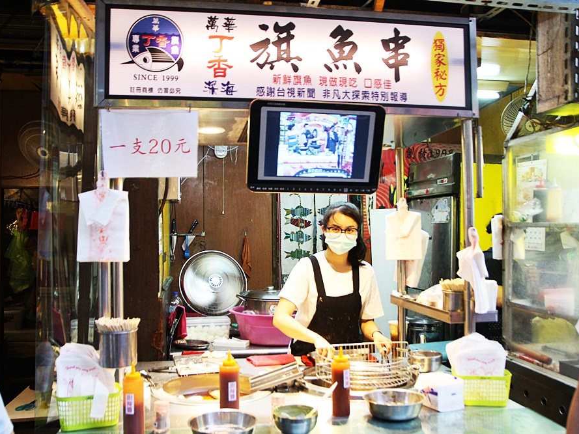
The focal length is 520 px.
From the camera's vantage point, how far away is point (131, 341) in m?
1.98

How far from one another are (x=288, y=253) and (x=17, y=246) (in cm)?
343

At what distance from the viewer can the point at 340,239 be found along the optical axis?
3.26m

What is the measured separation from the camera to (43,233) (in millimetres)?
2160

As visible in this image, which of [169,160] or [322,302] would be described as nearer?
[169,160]

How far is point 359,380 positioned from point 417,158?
192 inches

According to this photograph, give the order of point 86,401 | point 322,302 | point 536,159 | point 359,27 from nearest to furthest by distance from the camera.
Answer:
1. point 86,401
2. point 359,27
3. point 322,302
4. point 536,159

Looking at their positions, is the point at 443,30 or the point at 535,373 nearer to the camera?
the point at 443,30

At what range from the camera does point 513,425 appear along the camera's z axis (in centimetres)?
203

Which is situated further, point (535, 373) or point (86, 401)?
point (535, 373)

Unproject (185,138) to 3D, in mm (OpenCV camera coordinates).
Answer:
(-448, -339, 2226)

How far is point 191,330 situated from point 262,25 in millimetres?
2652

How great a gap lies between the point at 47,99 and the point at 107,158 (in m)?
0.33

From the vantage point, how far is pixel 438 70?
7.88ft

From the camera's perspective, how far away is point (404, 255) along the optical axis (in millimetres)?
2883

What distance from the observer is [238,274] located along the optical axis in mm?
5122

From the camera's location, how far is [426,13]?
98.5 inches

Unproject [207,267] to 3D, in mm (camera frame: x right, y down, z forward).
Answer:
(-796, 493, 5026)

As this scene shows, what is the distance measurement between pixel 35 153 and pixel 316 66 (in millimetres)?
4060

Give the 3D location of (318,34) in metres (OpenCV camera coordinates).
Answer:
(0.13, -0.81, 2.29)

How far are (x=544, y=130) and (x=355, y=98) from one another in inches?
82.5

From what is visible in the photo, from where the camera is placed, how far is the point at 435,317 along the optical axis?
98.9 inches

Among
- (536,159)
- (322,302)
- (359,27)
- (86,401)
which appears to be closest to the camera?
(86,401)
